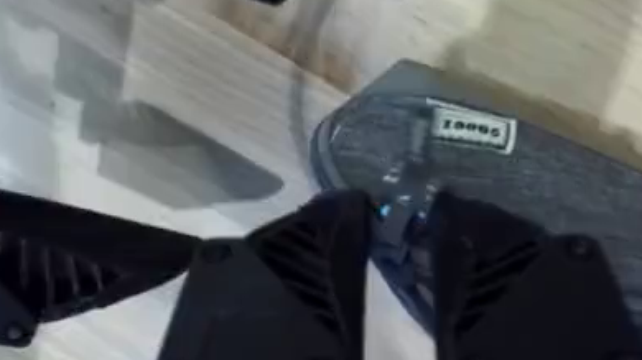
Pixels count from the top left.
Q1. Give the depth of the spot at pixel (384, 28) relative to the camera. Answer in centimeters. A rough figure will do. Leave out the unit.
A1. 27

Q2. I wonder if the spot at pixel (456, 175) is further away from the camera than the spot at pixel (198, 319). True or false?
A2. true

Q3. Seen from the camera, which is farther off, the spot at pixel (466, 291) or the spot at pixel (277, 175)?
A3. spot at pixel (277, 175)

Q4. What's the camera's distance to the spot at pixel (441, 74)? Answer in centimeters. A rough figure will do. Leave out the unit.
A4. 26

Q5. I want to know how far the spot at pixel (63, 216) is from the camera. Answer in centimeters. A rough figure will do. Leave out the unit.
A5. 22

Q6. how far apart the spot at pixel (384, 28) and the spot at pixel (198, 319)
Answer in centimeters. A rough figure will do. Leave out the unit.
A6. 20

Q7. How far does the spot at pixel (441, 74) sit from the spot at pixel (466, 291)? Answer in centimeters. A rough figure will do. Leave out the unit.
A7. 17

